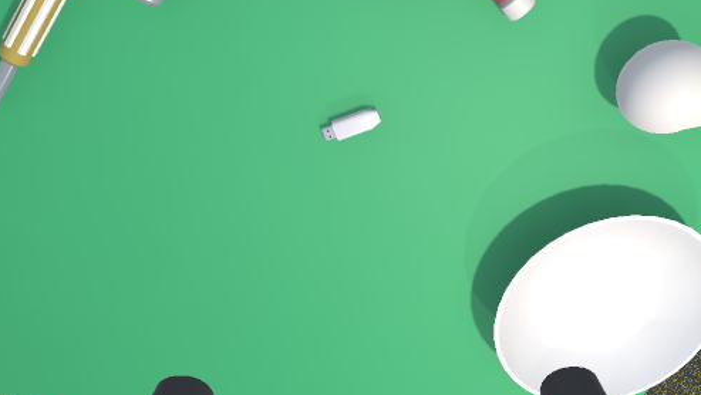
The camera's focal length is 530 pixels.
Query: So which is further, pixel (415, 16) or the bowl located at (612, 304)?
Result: The bowl located at (612, 304)
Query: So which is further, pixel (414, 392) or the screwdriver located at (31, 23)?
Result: Pixel (414, 392)
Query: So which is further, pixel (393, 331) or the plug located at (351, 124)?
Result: Pixel (393, 331)
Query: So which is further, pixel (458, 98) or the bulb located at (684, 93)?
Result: Pixel (458, 98)
